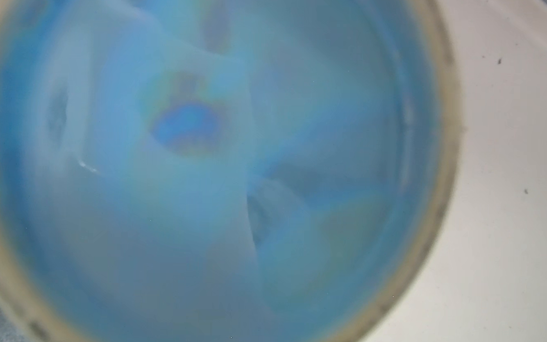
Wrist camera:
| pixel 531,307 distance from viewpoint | 0.229 m |
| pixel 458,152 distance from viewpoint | 0.191 m |
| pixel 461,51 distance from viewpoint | 0.181 m |
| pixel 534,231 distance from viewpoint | 0.218 m |
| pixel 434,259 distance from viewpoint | 0.201 m |
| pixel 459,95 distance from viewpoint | 0.185 m |
